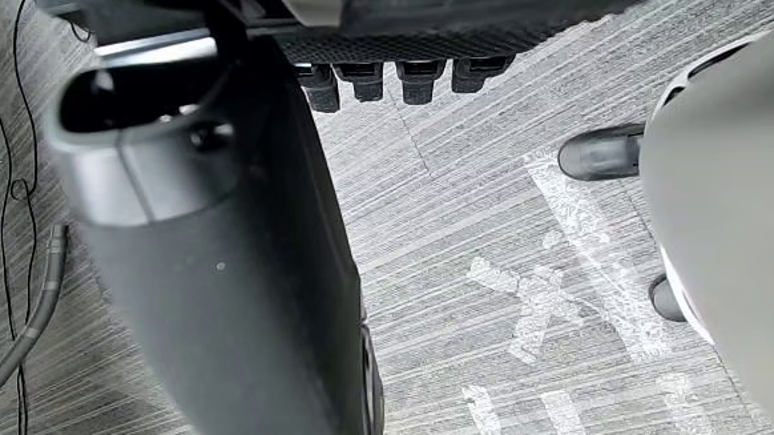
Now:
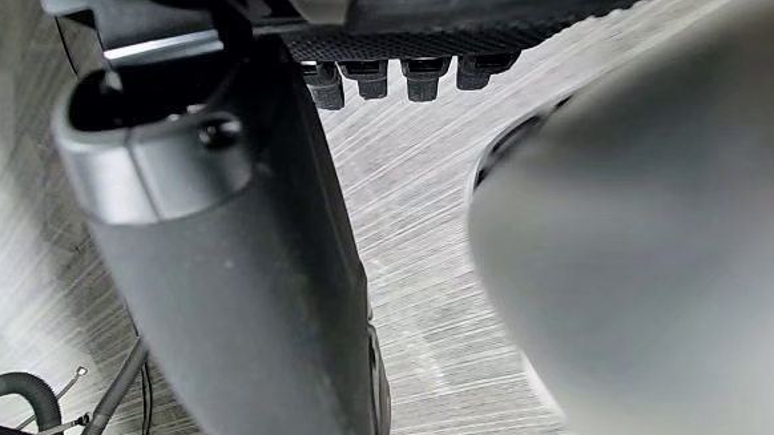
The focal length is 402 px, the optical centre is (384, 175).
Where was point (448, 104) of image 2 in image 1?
hidden
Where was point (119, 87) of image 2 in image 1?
on the gripper
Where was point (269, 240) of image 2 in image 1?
on the gripper
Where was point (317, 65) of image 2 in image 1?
on the gripper
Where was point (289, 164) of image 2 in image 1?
on the gripper
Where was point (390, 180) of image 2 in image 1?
hidden
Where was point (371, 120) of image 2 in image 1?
hidden
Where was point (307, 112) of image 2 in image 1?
on the gripper
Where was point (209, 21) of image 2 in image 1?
on the gripper
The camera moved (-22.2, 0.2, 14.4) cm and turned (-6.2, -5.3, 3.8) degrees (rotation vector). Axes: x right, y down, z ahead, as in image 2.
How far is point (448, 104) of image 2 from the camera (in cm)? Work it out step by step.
Match in image 1: hidden, so can't triangulate
Estimated depth: about 65.5 cm
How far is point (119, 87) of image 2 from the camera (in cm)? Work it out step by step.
Match in image 1: it moves with the camera, so can't triangulate
Estimated depth: about 5.7 cm
